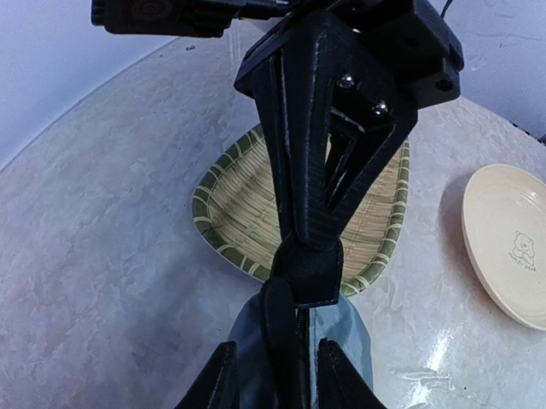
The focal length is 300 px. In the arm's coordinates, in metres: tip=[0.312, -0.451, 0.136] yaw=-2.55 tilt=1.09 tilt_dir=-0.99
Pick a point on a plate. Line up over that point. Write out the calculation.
Plate: at (505, 198)
Where the gripper would land: (277, 353)
Offset right in the picture ≈ 0.273 m
Offset up in the picture ≈ 0.155 m
Picture right, in the arm's axes = (cos(yaw), sin(yaw)) = (cos(-2.55), sin(-2.55)) = (-0.830, -0.558)
Picture up, in the arm's axes = (-sin(yaw), cos(yaw)) = (0.558, -0.830)
Move = offset right × picture right + offset up × picture up = 0.273 × (-0.830, -0.558) + 0.155 × (0.558, -0.830) = (-0.140, -0.281) m
Goal = tip + move = (0.312, -0.451) + (-0.140, -0.281) = (0.172, -0.732) m
Length of the move = √((-0.140)² + (-0.281)²) = 0.314 m
Lined up before moving (within 0.02 m)? 0.314 ≥ 0.02, so no
